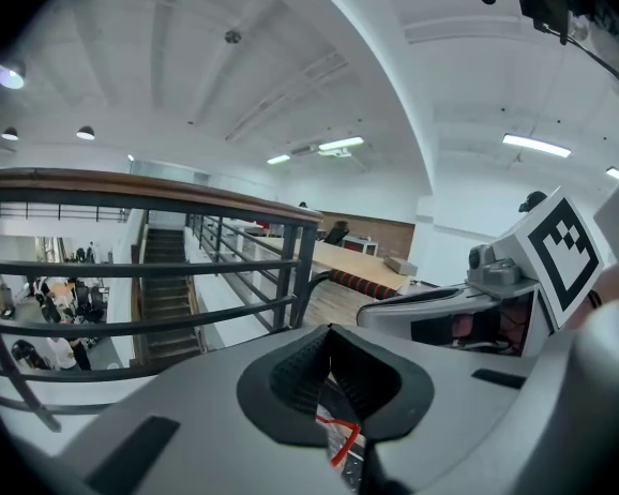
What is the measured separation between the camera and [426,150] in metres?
1.875

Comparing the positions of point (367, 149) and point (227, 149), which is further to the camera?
point (227, 149)

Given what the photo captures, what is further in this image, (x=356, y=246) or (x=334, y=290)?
(x=356, y=246)

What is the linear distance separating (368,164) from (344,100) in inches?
88.32

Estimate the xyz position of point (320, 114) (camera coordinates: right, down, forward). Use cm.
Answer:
(19.9, -305.3, 309.6)

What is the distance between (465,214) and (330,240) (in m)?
3.118

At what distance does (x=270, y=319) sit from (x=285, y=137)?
17.214ft

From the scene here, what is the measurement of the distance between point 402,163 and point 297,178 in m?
4.028

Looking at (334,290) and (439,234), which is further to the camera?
(439,234)

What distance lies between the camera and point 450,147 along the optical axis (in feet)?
8.028

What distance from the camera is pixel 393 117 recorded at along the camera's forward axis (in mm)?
1194

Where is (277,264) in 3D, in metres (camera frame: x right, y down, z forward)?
(-0.126, 0.066, 0.647)

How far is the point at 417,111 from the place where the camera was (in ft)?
4.359

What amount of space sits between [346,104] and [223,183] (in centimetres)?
478.9

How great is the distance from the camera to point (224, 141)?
5.025 meters

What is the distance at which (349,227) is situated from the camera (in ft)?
16.269

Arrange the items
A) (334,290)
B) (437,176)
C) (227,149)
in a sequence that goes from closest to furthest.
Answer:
1. (334,290)
2. (437,176)
3. (227,149)

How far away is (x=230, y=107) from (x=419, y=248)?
6.047m

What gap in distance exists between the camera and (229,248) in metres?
1.522

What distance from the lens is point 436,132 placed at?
232.7 cm

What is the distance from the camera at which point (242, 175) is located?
5.687 meters

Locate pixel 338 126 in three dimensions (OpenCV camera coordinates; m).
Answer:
(0.675, -2.979, 3.420)

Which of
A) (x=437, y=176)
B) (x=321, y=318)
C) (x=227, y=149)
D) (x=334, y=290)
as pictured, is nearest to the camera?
(x=321, y=318)
